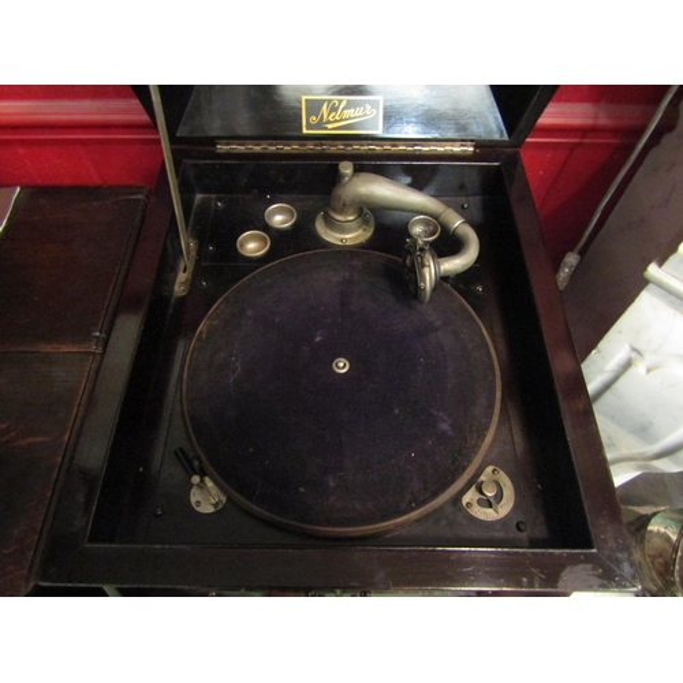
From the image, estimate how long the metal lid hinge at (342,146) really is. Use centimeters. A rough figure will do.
about 29 cm
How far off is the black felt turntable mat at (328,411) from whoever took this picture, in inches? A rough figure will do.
about 28 in
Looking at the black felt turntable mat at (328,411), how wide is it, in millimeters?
about 307 mm
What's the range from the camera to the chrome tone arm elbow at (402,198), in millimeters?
about 805 mm
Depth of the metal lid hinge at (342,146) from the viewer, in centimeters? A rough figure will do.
about 85 cm
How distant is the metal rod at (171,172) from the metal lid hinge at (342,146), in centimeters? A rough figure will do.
about 19 cm
